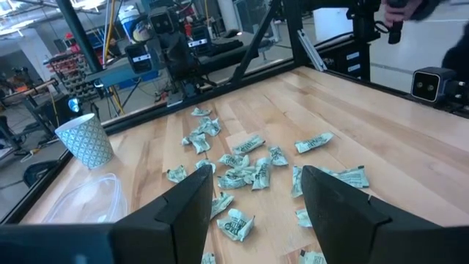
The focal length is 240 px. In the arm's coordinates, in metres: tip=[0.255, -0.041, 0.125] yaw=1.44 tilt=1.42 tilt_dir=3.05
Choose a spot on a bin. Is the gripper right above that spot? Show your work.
Bin: at (86, 143)
Spot straight below the gripper: below the image
Error right in the image ≈ -0.316 m
Error up in the image ≈ 0.282 m
Image right, in the arm's axes = (cos(yaw), sin(yaw)) = (cos(1.44), sin(1.44)) = (0.130, 0.991)
Image up, in the arm's axes = (-sin(yaw), cos(yaw)) = (-0.991, 0.130)
Move = error right * image right + error up * image up = -0.316 * (0.130, 0.991) + 0.282 * (-0.991, 0.130) = (-0.321, -0.276) m
Goal = tip + move = (0.255, -0.041) + (-0.321, -0.276) = (-0.066, -0.317) m
Distance to move = sqrt((-0.321)^2 + (-0.276)^2) = 0.423 m
Lined up (within 0.02 m)? 0.423 >= 0.02, so no
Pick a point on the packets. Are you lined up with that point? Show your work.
Packets: at (261, 176)
Spot straight below the gripper: below the image
Error right in the image ≈ -0.012 m
Error up in the image ≈ 0.136 m
Image right, in the arm's axes = (cos(yaw), sin(yaw)) = (cos(1.44), sin(1.44)) = (0.130, 0.991)
Image up, in the arm's axes = (-sin(yaw), cos(yaw)) = (-0.991, 0.130)
Move = error right * image right + error up * image up = -0.012 * (0.130, 0.991) + 0.136 * (-0.991, 0.130) = (-0.136, 0.006) m
Goal = tip + move = (0.255, -0.041) + (-0.136, 0.006) = (0.119, -0.035) m
Distance to move = sqrt((-0.136)^2 + 0.006^2) = 0.136 m
Lined up (within 0.02 m)? 0.136 >= 0.02, so no
